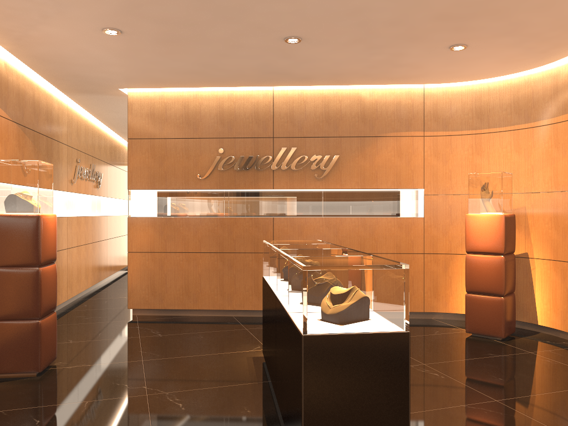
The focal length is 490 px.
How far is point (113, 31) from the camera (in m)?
4.837
